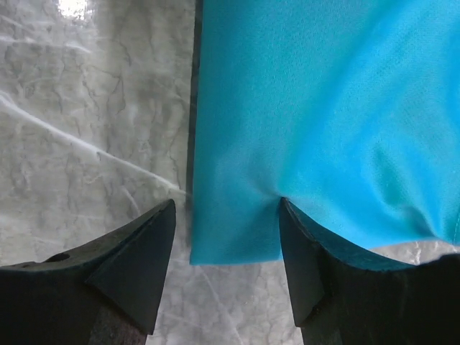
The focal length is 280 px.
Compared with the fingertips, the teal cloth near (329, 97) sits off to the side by 5.1 centimeters right.
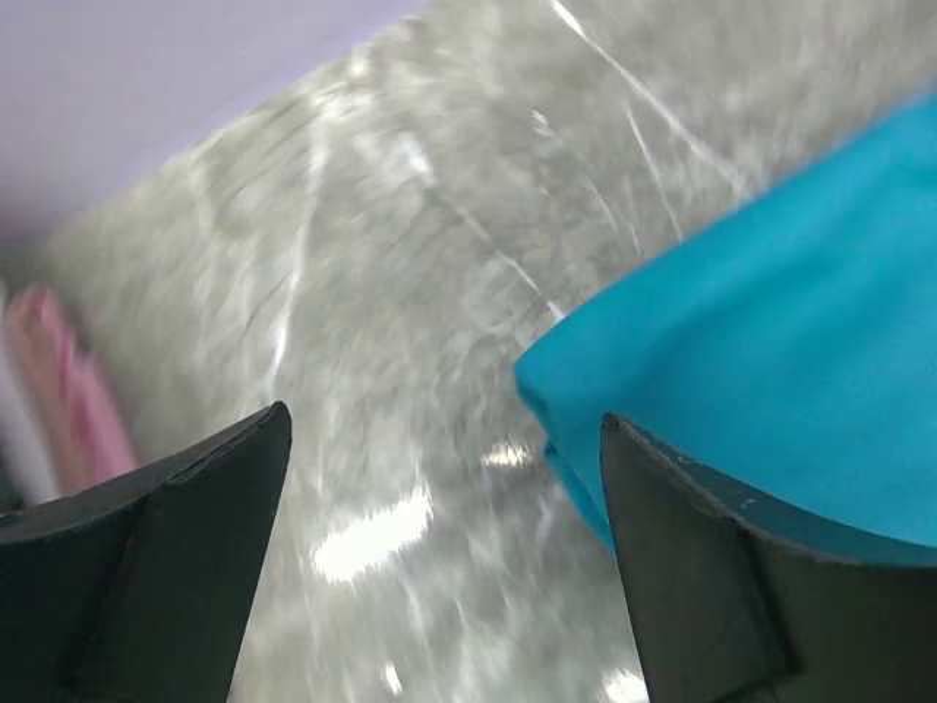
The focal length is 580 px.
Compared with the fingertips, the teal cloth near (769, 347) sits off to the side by 12.0 centimeters right.
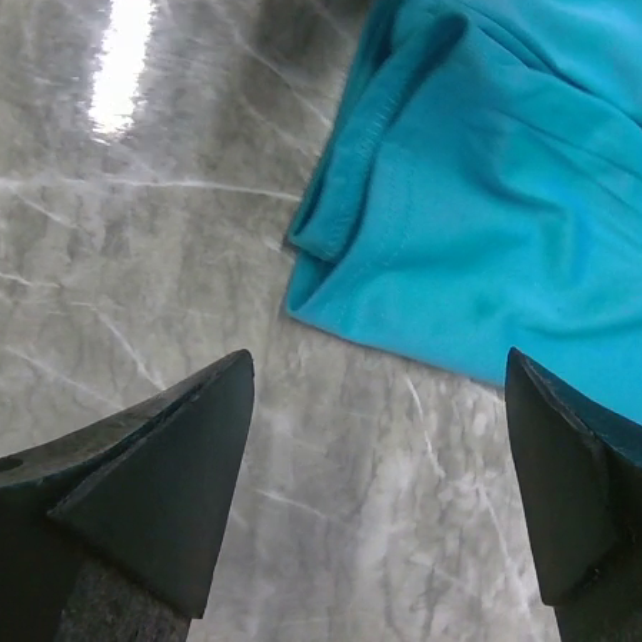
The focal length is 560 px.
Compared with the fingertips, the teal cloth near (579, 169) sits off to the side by 7.8 centimeters right.
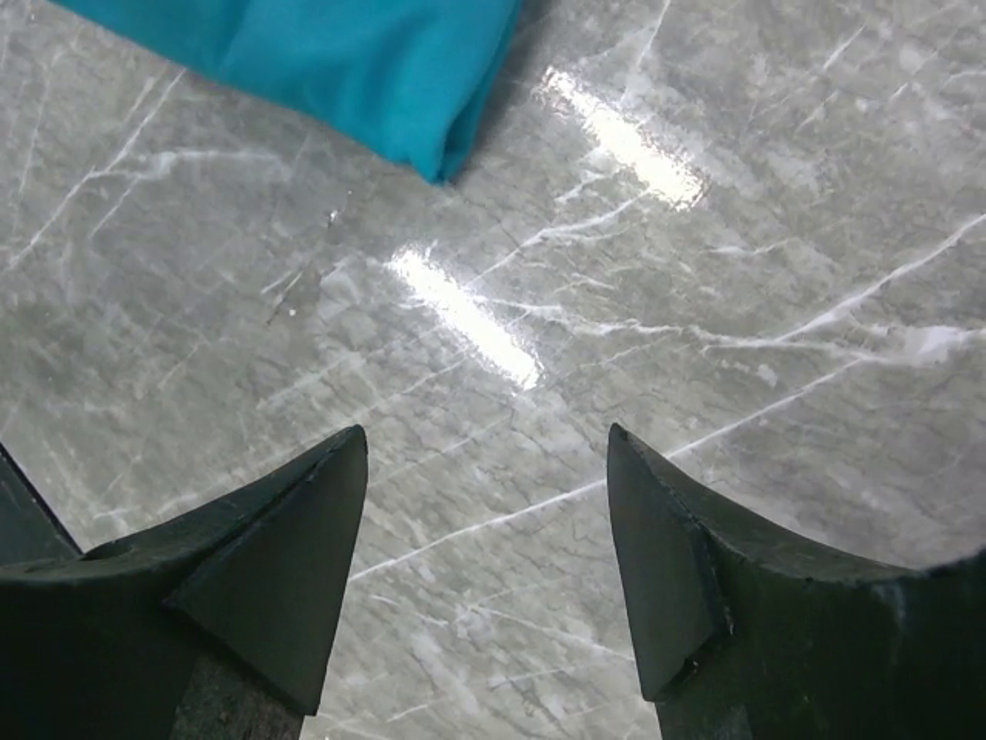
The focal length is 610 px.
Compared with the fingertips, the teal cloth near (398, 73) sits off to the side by 4.0 centimeters left.
